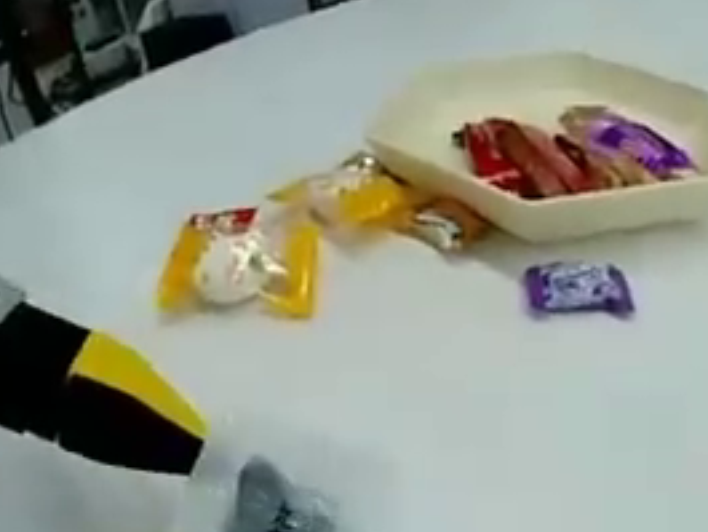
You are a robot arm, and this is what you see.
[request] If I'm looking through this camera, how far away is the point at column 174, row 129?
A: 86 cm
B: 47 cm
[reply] B
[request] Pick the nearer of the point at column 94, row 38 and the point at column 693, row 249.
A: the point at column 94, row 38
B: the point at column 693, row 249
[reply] B
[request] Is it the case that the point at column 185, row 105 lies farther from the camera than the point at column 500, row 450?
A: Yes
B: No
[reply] A
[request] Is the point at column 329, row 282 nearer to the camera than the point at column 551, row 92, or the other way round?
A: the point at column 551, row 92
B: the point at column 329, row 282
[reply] B
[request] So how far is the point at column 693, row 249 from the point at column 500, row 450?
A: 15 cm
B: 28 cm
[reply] A
